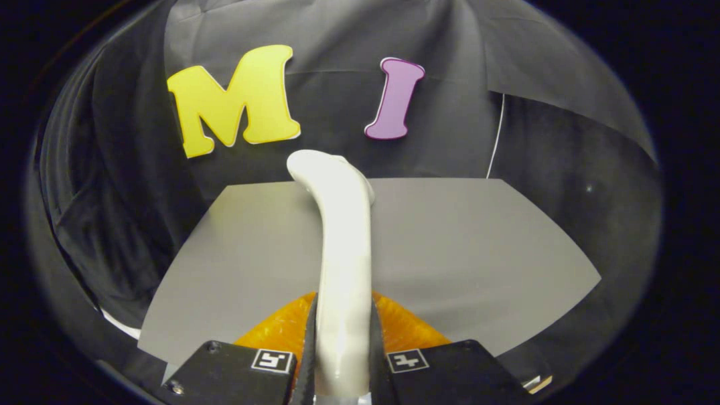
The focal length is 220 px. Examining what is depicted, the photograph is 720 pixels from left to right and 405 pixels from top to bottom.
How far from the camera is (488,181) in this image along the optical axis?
0.403 metres

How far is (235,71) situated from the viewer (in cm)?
39.1

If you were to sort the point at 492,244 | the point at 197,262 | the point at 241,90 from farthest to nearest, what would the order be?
the point at 241,90 > the point at 492,244 > the point at 197,262

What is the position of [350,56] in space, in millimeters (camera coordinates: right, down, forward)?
(-16, -473, 469)

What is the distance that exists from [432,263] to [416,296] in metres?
0.049

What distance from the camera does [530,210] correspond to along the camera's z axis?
0.980 feet

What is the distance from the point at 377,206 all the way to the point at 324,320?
201mm

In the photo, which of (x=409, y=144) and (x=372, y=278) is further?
(x=409, y=144)

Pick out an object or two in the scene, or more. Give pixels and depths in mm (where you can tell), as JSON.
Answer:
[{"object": "grey table", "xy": [473, 254], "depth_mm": 206}, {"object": "white garment steamer", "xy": [340, 247], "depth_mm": 150}, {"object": "thin white cord", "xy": [497, 138]}, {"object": "orange garment", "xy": [406, 327], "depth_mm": 93}]

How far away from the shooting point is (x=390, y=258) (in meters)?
0.201

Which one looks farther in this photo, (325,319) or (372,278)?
(372,278)

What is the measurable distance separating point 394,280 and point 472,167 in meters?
0.718

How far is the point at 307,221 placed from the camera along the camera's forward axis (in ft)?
0.811

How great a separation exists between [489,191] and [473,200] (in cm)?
7.5

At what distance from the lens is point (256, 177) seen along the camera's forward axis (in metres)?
0.619

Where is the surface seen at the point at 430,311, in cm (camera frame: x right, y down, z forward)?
(5.9, 9.9, 14.5)

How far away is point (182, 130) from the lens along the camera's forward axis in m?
0.425

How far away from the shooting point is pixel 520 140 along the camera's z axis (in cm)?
52.6
